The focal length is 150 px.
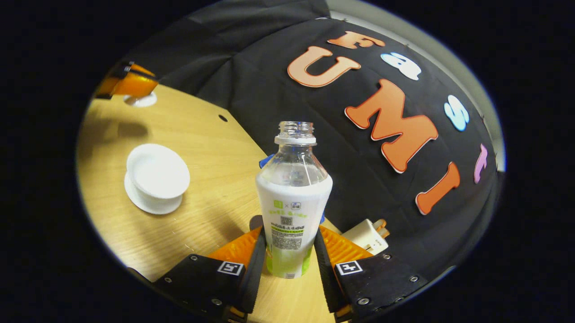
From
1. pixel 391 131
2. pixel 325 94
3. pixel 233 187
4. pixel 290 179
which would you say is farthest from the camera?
pixel 325 94

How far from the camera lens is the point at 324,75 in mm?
459

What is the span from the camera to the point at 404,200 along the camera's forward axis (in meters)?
0.403

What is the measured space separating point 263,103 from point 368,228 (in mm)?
680

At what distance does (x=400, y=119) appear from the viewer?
37.9cm

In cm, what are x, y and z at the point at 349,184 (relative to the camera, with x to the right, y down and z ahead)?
(22.6, 8.0, 49.1)

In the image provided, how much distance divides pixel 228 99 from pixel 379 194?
0.834 metres

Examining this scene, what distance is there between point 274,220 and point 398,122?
0.551 m

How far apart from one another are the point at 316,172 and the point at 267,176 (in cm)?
3.0

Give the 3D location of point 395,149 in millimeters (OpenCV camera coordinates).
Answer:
(381, -64, 404)

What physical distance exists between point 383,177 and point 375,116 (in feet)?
0.835

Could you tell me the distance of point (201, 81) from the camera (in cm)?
53.8

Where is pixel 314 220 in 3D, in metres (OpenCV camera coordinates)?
(0.018, 0.044, 0.092)

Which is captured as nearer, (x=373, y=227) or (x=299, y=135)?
(x=299, y=135)

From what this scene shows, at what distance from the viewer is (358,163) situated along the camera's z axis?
1.535ft

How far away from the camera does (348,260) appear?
0.221 ft

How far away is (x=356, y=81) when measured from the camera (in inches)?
16.64

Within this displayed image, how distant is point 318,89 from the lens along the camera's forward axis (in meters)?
0.481

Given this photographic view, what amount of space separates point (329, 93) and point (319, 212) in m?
0.531

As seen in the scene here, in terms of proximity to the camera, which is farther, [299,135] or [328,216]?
[328,216]

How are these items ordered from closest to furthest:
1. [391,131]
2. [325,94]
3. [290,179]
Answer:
[290,179] < [391,131] < [325,94]

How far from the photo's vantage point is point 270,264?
12.1 cm

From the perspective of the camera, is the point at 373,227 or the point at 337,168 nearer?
the point at 373,227
